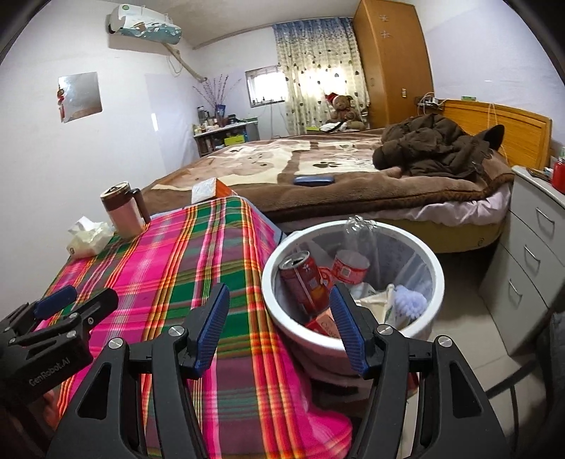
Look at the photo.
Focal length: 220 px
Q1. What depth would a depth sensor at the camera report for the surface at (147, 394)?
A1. 0.14 meters

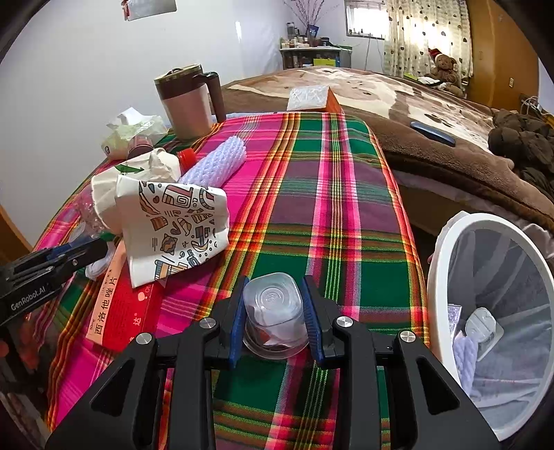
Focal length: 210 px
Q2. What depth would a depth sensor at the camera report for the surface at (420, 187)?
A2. 0.40 meters

